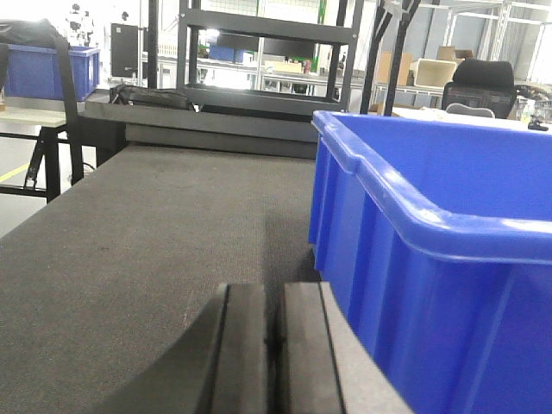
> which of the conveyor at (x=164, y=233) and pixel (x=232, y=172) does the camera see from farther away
Pixel (x=232, y=172)
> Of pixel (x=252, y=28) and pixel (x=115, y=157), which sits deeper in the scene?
Pixel (x=252, y=28)
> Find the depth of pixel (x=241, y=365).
About 7.5 centimetres
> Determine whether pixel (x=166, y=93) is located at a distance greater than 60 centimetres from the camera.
Yes
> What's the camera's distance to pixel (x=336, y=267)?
About 37.4 centimetres
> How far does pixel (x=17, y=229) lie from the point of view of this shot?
About 52.1 centimetres
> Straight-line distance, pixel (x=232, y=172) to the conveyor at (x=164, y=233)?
About 30.5 centimetres
